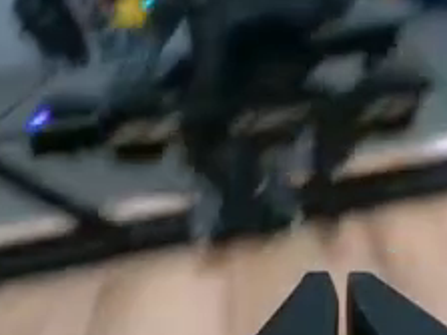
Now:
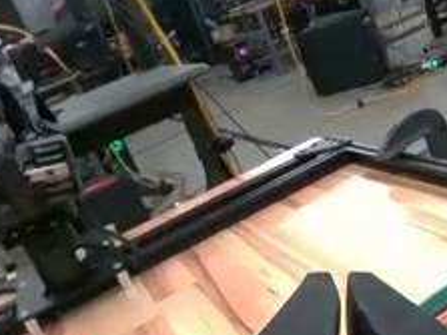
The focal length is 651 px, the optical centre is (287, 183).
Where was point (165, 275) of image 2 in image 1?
[340, 233]
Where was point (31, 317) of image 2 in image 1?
[204, 235]
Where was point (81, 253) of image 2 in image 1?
[260, 183]
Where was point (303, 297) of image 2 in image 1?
on the gripper
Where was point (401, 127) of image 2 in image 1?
out of view
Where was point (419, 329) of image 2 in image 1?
on the gripper
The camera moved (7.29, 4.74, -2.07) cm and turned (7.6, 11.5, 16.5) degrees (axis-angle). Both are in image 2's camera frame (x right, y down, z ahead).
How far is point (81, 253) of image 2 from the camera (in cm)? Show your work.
Same point in image 1: (260, 183)
Lens distortion: small
Without the rotation = (260, 183) rotated by (-7.6, -11.5, -16.5) degrees = (141, 297)
Shift in x = 141 - 81 = 60 px
Pixels from centre = 141 - 287 = -146 px
Depth = (focal length * move right - pixels from centre * move ahead) / shift = (651 * 7.29 - (-146) * (-2.07)) / 60 = (4745.79 - 302.22) / 60 = 4443.57 / 60 = 74.1 cm
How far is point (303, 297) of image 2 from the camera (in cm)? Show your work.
Same point in image 1: it moves with the camera, so can't triangulate
Estimated depth ~ 9.4 cm
